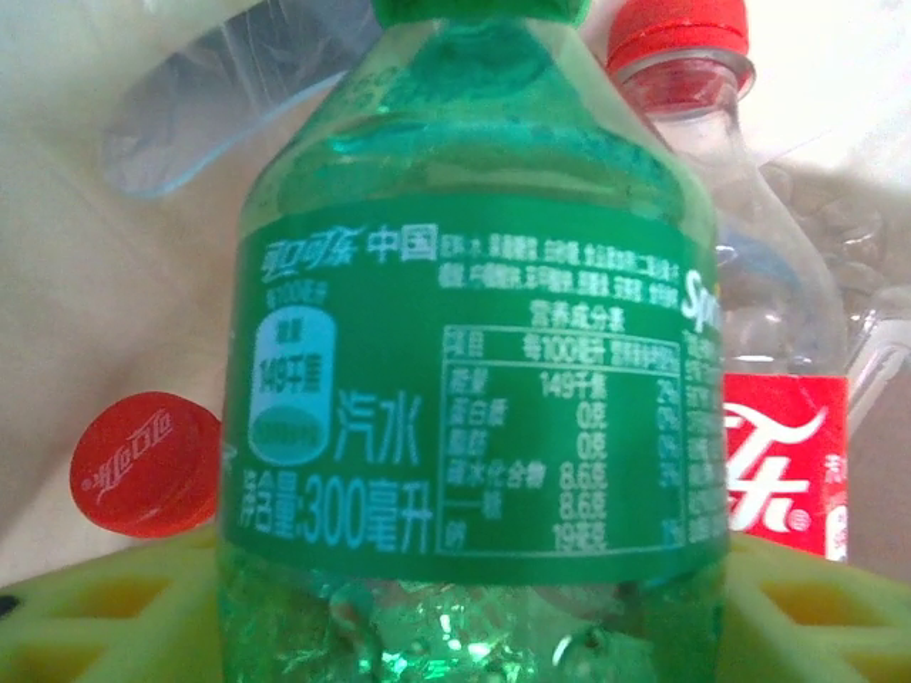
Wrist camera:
1. Explaining to a person looking back at the camera: is the red-labelled bottle seen at (782, 440) on their right or left relative to the red cap seen at (144, 461)?
Left.
2. To decrease the gap between the red-labelled bottle seen at (782, 440) and the red cap seen at (144, 461) by moving only the red-labelled bottle seen at (782, 440), do I sweep it right or left in the image?
Left.
